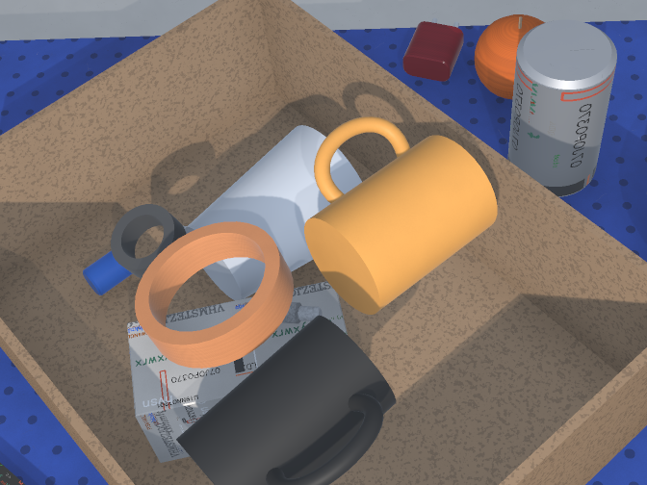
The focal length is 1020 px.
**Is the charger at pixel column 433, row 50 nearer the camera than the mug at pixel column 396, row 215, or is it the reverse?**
From the camera's viewpoint, the closer of the charger at pixel column 433, row 50 and the mug at pixel column 396, row 215 is the mug.

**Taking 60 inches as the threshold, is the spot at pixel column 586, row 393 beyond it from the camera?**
No

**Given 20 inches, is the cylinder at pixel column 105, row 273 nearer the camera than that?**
No

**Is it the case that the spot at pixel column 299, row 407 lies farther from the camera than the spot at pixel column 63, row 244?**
No

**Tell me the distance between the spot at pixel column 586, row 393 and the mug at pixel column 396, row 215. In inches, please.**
The Euclidean distance from the spot at pixel column 586, row 393 to the mug at pixel column 396, row 215 measures 7.3 inches.

